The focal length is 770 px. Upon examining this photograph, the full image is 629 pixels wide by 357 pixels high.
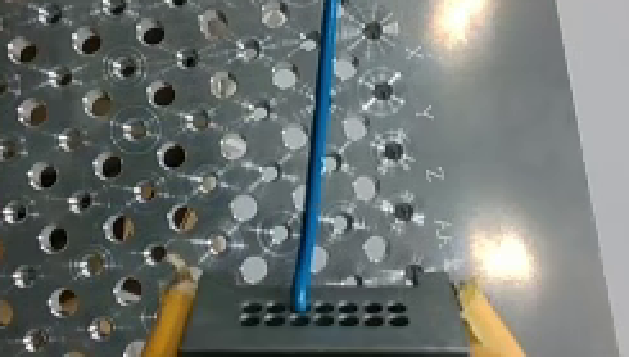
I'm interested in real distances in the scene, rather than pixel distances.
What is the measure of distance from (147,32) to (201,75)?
0.078 feet

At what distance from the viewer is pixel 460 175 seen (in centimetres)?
25.2

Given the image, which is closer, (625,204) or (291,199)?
(291,199)

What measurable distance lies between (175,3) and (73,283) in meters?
0.095

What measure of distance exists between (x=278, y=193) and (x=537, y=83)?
0.093 metres

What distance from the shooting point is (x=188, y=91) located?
0.247 metres

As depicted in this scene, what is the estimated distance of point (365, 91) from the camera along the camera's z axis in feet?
0.824

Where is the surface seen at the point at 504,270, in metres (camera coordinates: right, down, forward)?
(0.062, 0.030, 0.251)

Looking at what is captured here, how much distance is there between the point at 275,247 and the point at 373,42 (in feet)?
0.242

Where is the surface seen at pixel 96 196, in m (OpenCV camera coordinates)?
(-0.069, 0.006, 0.242)

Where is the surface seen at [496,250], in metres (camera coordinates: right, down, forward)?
(0.059, 0.023, 0.251)

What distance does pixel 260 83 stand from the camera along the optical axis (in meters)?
0.249

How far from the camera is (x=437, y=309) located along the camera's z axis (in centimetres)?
11.0

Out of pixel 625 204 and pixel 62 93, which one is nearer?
pixel 62 93

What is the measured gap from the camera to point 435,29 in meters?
0.255

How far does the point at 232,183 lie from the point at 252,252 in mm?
23

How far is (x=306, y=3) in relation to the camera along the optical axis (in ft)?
0.827

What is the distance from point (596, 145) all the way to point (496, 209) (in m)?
0.045

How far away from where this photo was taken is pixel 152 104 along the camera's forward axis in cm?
24.6

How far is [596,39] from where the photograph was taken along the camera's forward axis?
0.874 ft
